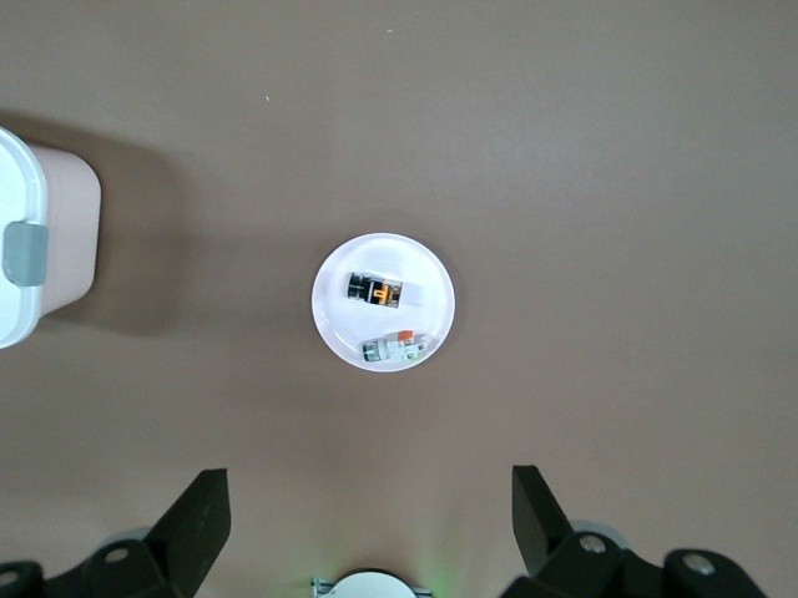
Would you mind estimating how wide the plate at (331,318) is, in cm? Just the number.
=> 18.7
Say the depth of the orange switch at (375,293). Use cm. Just the number.
=> 63.0
depth from camera for the plate at (331,318)
Use cm. Just the number.
=> 64.5
